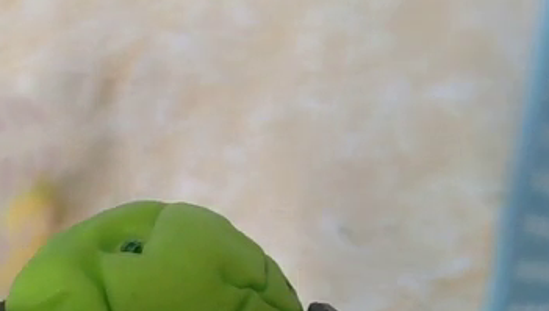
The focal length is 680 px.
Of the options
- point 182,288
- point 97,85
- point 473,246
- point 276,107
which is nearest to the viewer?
point 182,288

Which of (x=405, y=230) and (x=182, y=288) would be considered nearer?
(x=182, y=288)

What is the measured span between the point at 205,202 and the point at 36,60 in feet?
0.742

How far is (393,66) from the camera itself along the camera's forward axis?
0.353 meters

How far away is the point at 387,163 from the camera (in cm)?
34.6

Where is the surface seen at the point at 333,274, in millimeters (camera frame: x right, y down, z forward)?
(30, 62, 353)

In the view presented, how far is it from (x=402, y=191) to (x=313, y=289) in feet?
0.230

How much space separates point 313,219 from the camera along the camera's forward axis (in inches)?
14.42

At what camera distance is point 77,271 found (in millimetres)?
116

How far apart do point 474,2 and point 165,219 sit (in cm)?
24.8

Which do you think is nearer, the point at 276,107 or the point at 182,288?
the point at 182,288

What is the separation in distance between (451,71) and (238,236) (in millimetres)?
228

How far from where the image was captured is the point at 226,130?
411 mm

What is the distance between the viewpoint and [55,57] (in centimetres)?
52.9

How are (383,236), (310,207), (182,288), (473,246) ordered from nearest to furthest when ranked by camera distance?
1. (182,288)
2. (473,246)
3. (383,236)
4. (310,207)

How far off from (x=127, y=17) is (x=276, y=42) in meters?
0.137

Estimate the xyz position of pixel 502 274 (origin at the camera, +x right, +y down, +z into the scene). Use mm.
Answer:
(73, 39, 226)

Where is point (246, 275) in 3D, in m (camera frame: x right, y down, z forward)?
(-0.005, 0.022, 0.123)

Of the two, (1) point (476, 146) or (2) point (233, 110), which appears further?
(2) point (233, 110)

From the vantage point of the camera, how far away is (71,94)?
1.670ft

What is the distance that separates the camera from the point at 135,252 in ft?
0.394

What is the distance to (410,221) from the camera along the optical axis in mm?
334

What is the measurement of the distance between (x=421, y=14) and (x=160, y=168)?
0.617 ft
